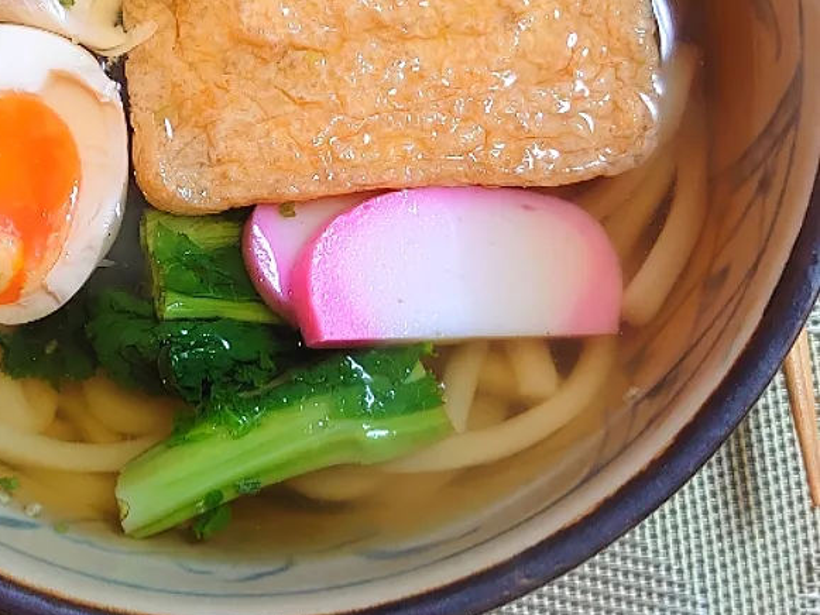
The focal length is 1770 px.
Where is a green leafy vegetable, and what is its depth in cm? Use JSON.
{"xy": [285, 435], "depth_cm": 29.4}
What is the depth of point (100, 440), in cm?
30.8
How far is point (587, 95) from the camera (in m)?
0.304
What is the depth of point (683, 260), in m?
0.299
